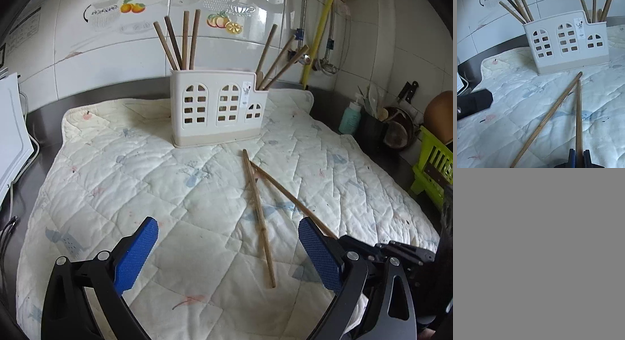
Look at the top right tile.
Does the holder at [568, 41] lie beyond 0.5 m of the camera? Answer yes or no.

no

In this picture, how far from the camera is the spot at [596, 53]?

Depth: 0.329 m.

In this image, is the spot at [464, 98] over 0.067 m away from the camera? Answer yes or no.

yes

